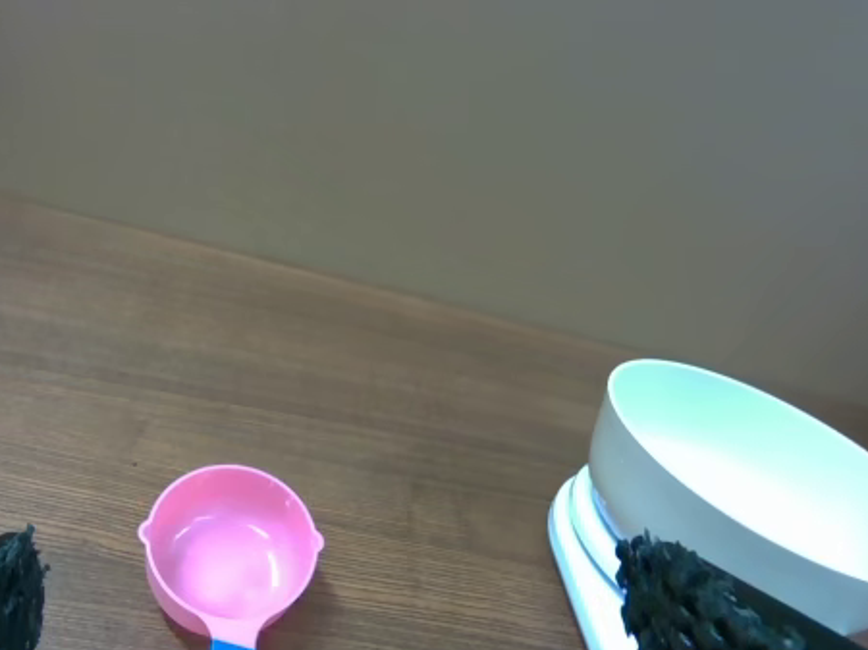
How far laterally do the gripper fingers have to travel to be aligned with the scoop at (232, 539)?
Left 54 mm.
Say how far the tool tip is from the white bowl at (724, 471).
370 mm.
Looking down the gripper's axis, how far ahead of the tips is the white scale at (579, 529)?
192 mm.
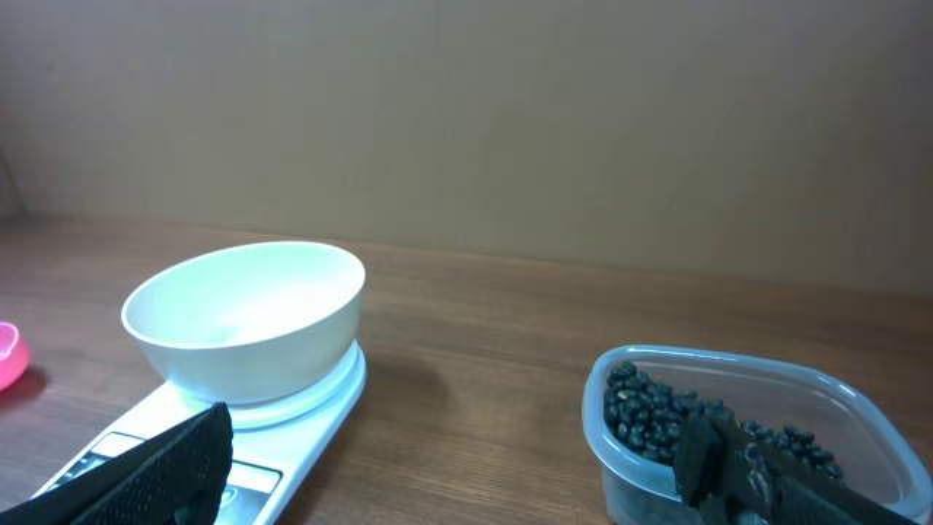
How far laterally do the gripper fingers have to travel to be aligned with the bowl at (241, 321)?
Left 190 mm.
Say how far the tool tip is from the white scale at (286, 428).
268 mm.
Looking down the gripper's axis, how far ahead of the tips is the bowl at (241, 321)?
271 mm.
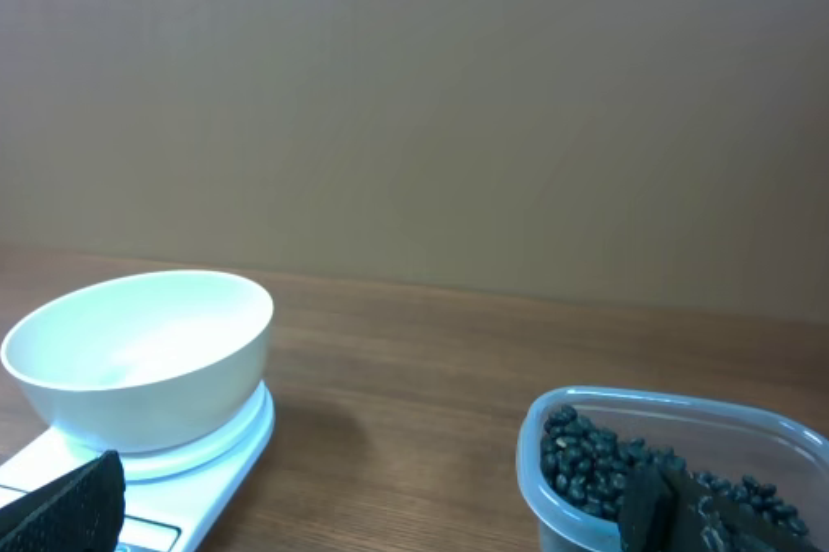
How far laterally do the gripper fingers have to travel to be aligned with the white scale at (185, 479)?
Left 121 mm.
Say how far the tool tip is from the bowl at (134, 358).
361 mm.
Looking down the gripper's axis, how far ahead of the tips is the white scale at (185, 479)?
173 mm.
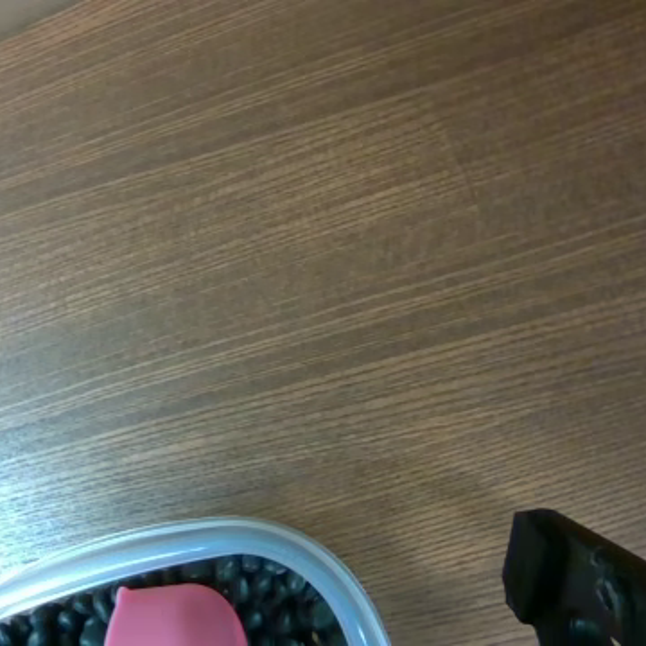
How far laterally do the gripper fingers have to travel to be aligned with the pink scoop at (173, 616)?
Left 22 mm.
Looking down the gripper's axis, how far ahead of the tips is the pink scoop at (173, 616)?
57 mm.
